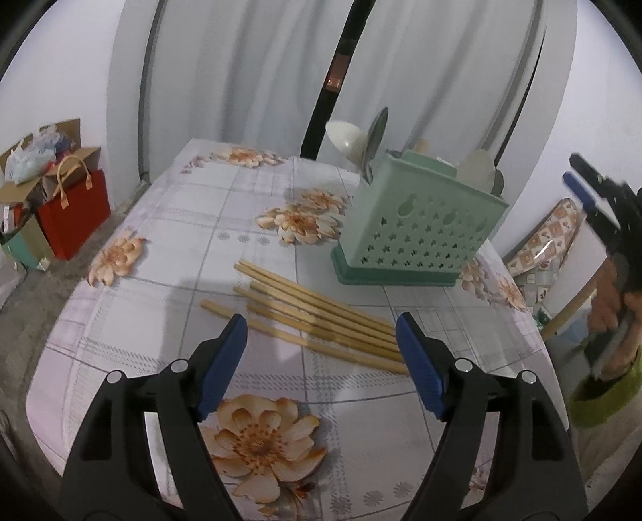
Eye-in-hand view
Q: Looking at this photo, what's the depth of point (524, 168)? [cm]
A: About 100.6 cm
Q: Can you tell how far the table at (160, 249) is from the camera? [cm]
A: About 22.8 cm
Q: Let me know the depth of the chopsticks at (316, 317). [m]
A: About 0.224 m
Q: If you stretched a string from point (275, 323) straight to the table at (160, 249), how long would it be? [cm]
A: About 15.3 cm
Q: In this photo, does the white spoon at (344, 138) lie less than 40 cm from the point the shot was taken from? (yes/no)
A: Yes
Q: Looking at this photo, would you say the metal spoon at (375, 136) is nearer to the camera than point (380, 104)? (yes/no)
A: Yes
